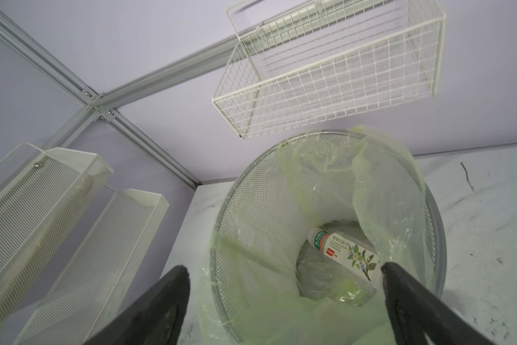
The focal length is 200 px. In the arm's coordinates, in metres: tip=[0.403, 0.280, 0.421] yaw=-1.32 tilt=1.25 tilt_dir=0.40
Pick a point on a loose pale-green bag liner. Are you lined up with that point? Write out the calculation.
Loose pale-green bag liner: pixel (388, 183)
Where the gripper would land if it went straight down: (375, 336)
Error right in the image ≈ 0.076 m
Error up in the image ≈ 0.101 m
Image right, in the arm's axes = (cos(yaw), sin(yaw)) = (cos(-1.32), sin(-1.32)) = (0.248, -0.969)
Image up, in the arm's axes = (-sin(yaw), cos(yaw)) = (0.969, 0.248)
Move = error right * image right + error up * image up = 0.076 * (0.248, -0.969) + 0.101 * (0.969, 0.248) = (0.117, -0.049) m
New position = tip + move = (0.403, 0.280) + (0.117, -0.049) = (0.520, 0.231) m
Length of the move = sqrt(0.117^2 + (-0.049)^2) = 0.127 m
Lined up (within 0.02 m)? 0.127 >= 0.02, so no
